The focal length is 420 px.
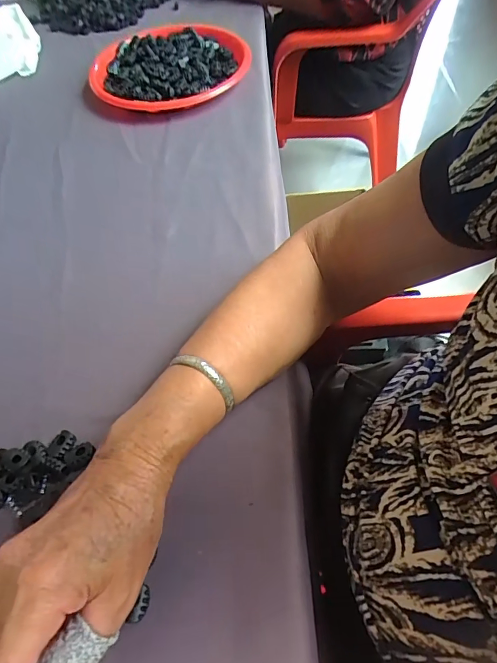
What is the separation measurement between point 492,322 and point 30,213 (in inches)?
19.77

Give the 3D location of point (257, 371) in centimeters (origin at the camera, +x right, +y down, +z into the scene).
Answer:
(0.6, 2.8, 30.2)

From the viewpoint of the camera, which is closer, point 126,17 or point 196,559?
point 196,559

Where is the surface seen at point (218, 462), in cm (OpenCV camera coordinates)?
(-2.2, 9.6, 30.9)

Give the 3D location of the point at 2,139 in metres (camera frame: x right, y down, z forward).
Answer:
(-0.346, -0.269, 0.592)

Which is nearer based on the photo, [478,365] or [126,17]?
[478,365]

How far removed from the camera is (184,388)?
270mm

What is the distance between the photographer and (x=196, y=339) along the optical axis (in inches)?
11.84

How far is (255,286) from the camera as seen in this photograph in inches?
12.58

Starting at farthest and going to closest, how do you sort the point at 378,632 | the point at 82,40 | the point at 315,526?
the point at 82,40
the point at 315,526
the point at 378,632

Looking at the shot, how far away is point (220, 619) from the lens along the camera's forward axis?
0.271 metres

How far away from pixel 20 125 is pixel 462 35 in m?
2.455

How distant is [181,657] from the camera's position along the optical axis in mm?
259

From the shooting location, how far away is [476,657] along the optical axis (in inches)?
9.12

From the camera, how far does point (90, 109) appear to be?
588 mm

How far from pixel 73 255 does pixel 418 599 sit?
1.432 feet

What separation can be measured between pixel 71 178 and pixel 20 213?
7.4 cm

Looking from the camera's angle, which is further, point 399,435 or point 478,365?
point 399,435

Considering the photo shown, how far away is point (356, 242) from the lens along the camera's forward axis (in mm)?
302

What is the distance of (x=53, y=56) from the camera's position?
0.678 m

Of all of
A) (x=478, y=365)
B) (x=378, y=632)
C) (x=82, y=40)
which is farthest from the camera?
(x=82, y=40)

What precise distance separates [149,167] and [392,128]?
28.98 inches

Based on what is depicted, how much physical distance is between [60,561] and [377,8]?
85.7cm
